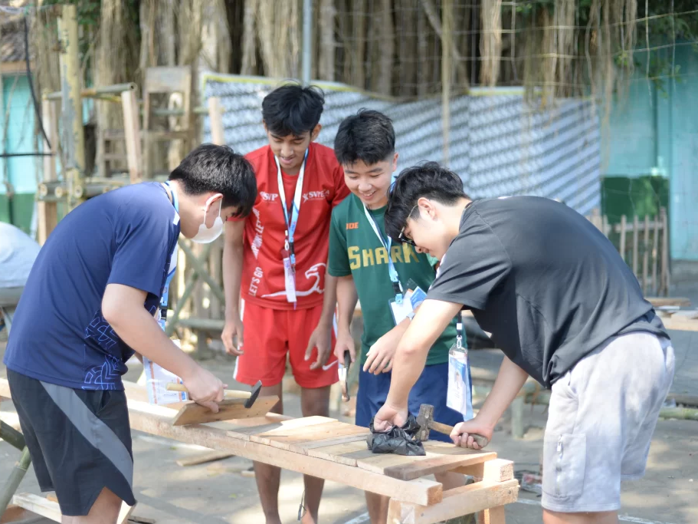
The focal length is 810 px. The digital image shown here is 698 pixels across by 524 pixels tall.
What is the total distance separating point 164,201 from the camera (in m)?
2.49

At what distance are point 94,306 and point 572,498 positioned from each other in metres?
1.51

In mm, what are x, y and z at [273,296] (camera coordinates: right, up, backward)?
(-348, -158, -3693)

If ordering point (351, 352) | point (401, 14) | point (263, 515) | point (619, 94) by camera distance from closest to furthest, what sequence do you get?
point (351, 352) < point (263, 515) < point (619, 94) < point (401, 14)

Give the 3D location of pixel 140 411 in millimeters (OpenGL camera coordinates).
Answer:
(-835, -599, -3218)

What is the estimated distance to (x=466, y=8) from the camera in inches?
400

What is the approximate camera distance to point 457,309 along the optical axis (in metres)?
2.24

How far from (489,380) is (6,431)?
3373mm

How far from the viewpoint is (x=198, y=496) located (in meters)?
4.43

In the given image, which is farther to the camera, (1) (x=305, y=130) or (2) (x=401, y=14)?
(2) (x=401, y=14)

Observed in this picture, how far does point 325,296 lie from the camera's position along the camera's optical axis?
3.59m

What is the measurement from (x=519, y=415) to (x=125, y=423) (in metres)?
3.35

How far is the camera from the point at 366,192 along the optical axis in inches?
121

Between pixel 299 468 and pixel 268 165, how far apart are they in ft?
5.03

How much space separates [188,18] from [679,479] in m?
6.27

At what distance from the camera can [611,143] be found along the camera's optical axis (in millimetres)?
12153

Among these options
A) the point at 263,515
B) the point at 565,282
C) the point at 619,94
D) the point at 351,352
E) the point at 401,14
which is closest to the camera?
the point at 565,282

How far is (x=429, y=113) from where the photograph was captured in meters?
10.3

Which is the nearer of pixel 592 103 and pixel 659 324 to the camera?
pixel 659 324

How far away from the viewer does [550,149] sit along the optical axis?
1026cm

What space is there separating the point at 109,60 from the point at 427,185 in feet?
25.2

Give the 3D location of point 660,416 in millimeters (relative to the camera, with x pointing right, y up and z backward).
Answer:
(1938, -957, -5033)

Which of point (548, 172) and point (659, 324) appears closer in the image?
point (659, 324)
